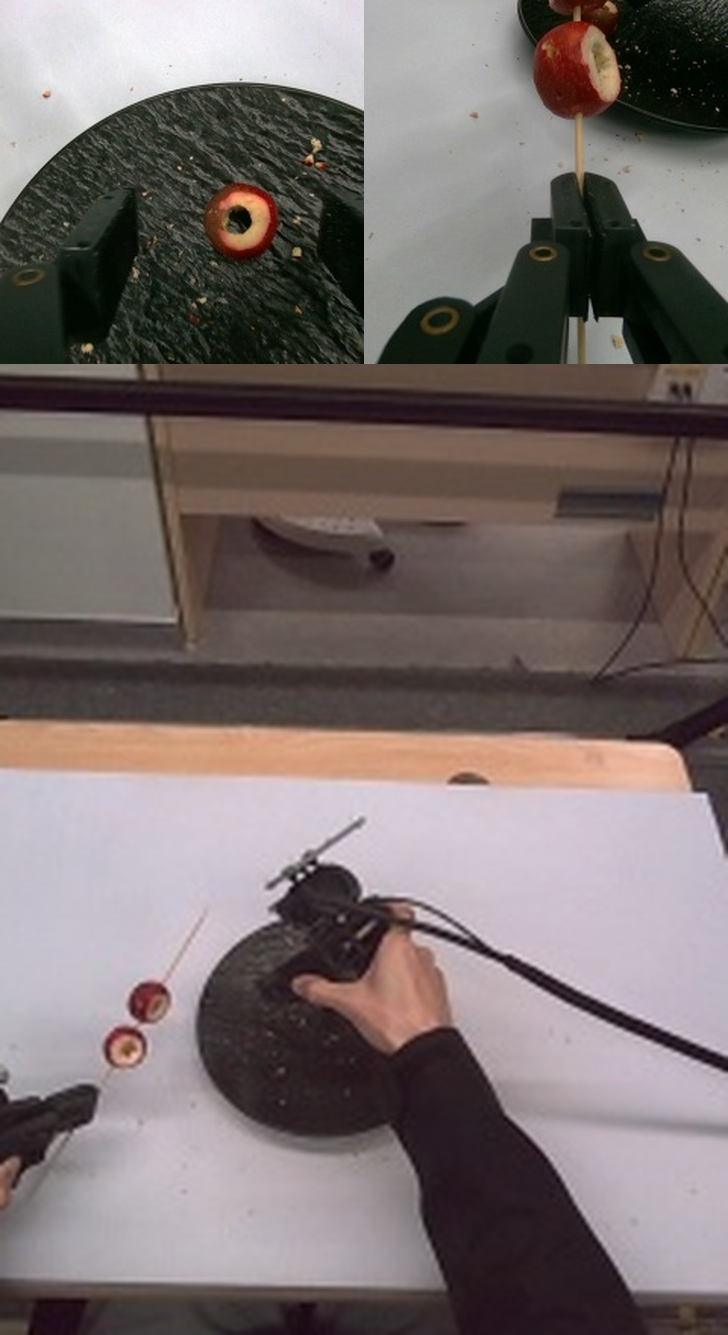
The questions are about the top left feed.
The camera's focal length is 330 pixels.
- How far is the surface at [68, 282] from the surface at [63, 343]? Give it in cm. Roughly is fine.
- 2 cm
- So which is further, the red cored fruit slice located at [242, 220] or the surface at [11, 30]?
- the surface at [11, 30]
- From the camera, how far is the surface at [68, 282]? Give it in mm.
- 67 mm
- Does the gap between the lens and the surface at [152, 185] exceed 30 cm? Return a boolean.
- false
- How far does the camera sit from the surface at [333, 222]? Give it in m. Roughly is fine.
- 0.09 m
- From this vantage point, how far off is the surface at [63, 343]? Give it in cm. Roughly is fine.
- 5 cm
